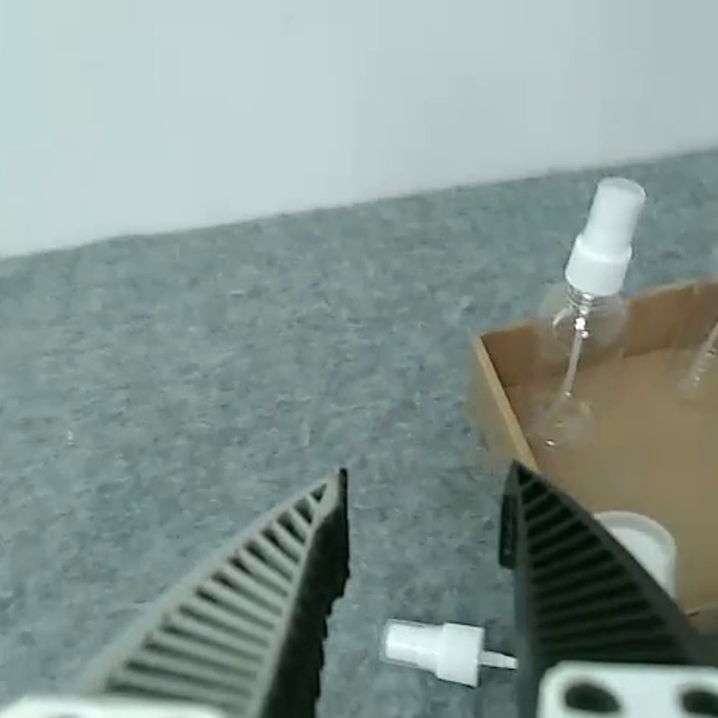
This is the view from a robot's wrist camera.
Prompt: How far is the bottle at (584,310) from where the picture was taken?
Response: About 10.8 in from the camera.

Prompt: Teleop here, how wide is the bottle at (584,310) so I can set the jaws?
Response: The bottle at (584,310): about 1.4 in.

